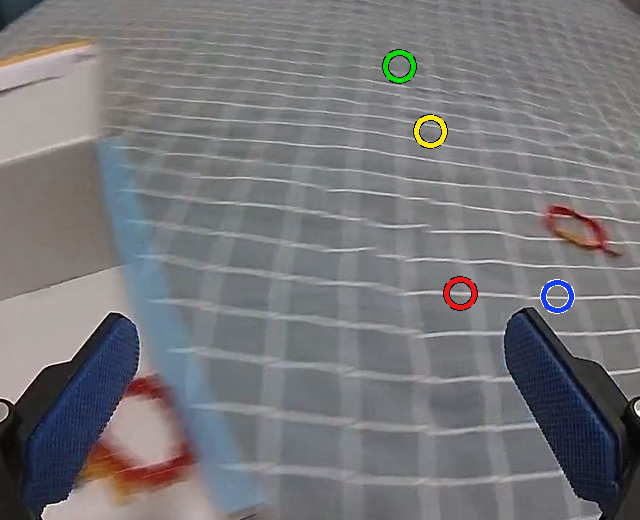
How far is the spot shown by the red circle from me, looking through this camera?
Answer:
approx. 348 mm
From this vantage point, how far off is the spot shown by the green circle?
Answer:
approx. 631 mm
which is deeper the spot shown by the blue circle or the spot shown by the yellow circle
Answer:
the spot shown by the yellow circle
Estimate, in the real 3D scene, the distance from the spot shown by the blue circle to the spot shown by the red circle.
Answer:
approx. 89 mm
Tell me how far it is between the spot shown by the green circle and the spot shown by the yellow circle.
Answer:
approx. 181 mm
